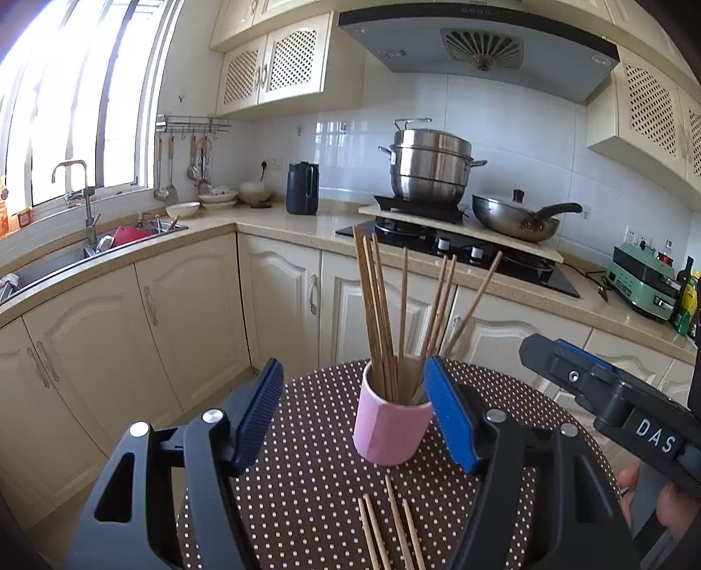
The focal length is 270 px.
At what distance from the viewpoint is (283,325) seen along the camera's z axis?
1012 mm

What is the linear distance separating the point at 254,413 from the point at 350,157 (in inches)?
54.00

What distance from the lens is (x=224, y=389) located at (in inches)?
42.72

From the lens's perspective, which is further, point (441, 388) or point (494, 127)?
point (494, 127)

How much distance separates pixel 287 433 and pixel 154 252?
0.710 metres

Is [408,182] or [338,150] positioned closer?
[408,182]

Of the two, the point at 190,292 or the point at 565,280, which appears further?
the point at 190,292

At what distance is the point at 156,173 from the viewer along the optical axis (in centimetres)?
98.0

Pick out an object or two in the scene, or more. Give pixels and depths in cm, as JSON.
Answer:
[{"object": "pink cup", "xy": [391, 428], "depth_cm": 22.7}, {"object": "brown tablecloth", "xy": [307, 482], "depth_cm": 23.3}]

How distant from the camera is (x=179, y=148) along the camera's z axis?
3.398 feet

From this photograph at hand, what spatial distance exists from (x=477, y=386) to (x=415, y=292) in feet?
1.146

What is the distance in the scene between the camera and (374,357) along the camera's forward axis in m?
0.266

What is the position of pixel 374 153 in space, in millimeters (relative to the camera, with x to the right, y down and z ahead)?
(107, -677, 1179)

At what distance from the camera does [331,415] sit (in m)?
0.326

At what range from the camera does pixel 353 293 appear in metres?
0.796

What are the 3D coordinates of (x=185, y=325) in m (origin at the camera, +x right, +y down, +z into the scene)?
(-0.605, 0.117, 0.836)

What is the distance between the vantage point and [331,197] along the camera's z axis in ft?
4.493

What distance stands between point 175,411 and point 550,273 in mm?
1456
